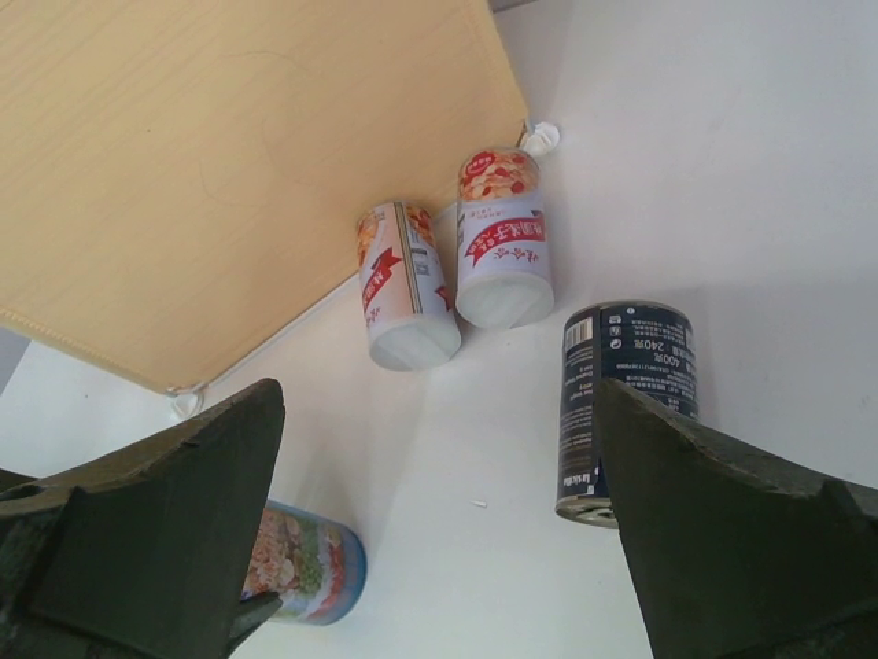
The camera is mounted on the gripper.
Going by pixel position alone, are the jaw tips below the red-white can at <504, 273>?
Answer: Yes.
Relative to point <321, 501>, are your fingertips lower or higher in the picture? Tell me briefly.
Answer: The fingertips are higher in the picture.
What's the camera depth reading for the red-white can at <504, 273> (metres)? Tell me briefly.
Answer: 0.344 m from the camera.
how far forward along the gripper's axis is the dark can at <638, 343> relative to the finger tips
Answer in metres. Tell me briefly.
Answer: Around 0.085 m forward.
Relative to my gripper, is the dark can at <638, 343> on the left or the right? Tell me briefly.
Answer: Confirmed: right.
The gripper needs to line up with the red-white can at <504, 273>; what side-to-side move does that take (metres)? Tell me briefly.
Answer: Roughly 0.042 m to the right.
